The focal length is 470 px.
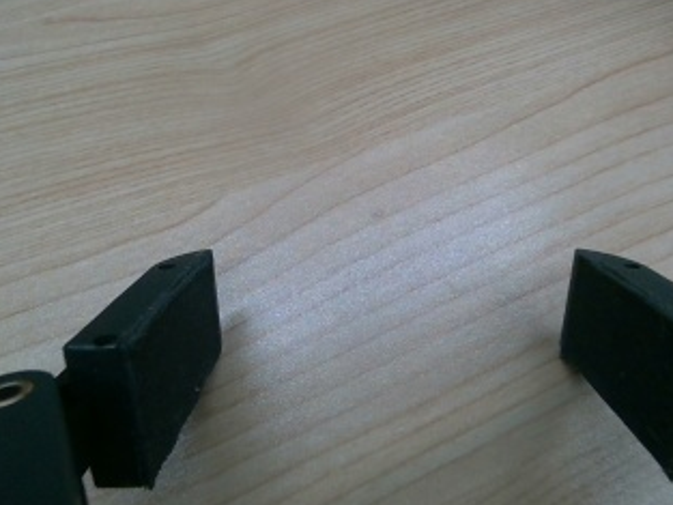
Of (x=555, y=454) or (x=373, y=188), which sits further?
(x=373, y=188)

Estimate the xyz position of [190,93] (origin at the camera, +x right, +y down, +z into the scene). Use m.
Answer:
(-0.044, -0.048, 0.142)

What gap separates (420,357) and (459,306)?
0.62 inches

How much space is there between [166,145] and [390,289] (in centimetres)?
7.5

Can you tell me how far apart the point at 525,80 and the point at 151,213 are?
117 millimetres

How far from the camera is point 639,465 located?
0.297 ft

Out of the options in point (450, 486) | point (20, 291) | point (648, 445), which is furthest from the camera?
point (20, 291)

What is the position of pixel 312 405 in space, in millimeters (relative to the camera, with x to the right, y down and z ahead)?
(-5, 32, 98)

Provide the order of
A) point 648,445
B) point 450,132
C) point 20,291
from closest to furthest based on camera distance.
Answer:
point 648,445, point 20,291, point 450,132

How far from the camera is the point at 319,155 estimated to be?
0.129 meters

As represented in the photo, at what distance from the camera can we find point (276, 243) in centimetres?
11.7

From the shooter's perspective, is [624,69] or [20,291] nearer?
[20,291]

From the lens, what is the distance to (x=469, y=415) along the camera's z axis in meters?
0.096

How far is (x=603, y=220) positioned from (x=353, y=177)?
2.57 inches

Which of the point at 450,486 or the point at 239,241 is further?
the point at 239,241

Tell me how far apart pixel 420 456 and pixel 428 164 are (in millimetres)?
74

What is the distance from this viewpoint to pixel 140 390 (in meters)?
0.061

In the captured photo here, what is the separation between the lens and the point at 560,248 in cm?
11.4

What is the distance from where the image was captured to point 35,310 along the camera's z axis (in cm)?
10.9

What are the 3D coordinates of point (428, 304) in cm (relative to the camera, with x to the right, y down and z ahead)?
(2.2, 1.2, 10.8)

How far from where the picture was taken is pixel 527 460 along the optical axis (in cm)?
9.2

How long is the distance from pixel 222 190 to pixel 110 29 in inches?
3.19

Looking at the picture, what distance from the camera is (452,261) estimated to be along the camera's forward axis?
0.372ft
